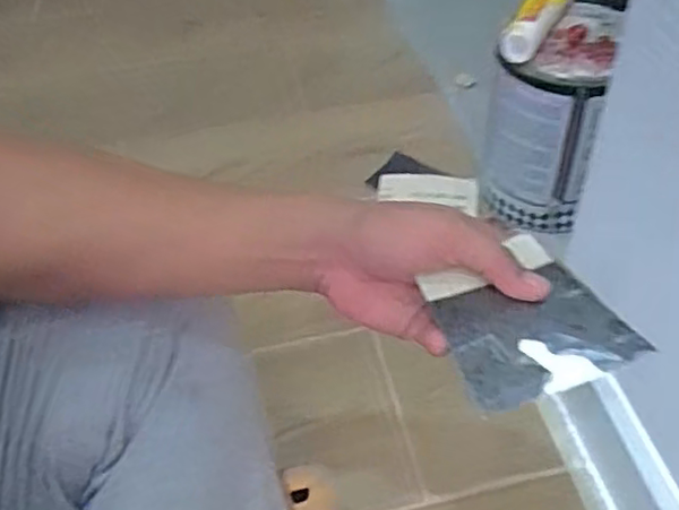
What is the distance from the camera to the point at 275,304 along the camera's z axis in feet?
2.57

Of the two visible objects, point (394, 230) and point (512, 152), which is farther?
point (512, 152)

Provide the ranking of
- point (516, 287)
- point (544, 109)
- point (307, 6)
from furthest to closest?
point (307, 6) > point (544, 109) > point (516, 287)

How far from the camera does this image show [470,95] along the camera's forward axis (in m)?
1.07

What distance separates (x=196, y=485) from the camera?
1.410 ft

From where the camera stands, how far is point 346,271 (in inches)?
16.67

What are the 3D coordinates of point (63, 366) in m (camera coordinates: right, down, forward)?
(-0.160, 0.065, 0.430)

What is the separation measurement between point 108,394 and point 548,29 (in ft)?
1.86

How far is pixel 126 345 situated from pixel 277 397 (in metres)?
0.29

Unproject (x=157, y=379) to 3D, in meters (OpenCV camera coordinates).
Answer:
(-0.107, 0.073, 0.433)

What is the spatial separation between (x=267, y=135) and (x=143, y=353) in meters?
0.78

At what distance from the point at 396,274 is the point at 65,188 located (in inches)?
7.57

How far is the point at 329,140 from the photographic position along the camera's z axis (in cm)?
109.3

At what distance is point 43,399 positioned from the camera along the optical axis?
42.6 centimetres

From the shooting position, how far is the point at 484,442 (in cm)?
67.0

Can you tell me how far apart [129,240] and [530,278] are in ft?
0.74

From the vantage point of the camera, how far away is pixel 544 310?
40.2cm

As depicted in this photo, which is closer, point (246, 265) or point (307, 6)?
point (246, 265)

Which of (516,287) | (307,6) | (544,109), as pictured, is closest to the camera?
(516,287)

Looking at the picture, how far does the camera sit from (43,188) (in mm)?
411

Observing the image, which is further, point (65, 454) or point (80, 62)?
point (80, 62)

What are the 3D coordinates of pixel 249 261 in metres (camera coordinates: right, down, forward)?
(-0.053, 0.004, 0.430)

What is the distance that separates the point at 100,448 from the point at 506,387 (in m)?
0.23
